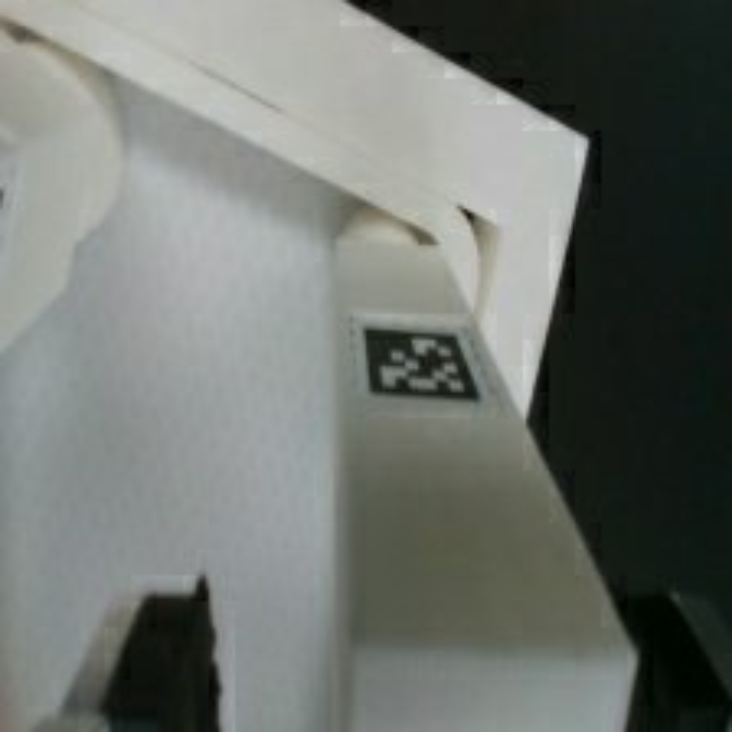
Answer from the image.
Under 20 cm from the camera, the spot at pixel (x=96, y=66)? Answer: yes
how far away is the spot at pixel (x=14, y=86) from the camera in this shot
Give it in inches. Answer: 5.0
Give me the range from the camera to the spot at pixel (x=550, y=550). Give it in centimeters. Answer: 6.8
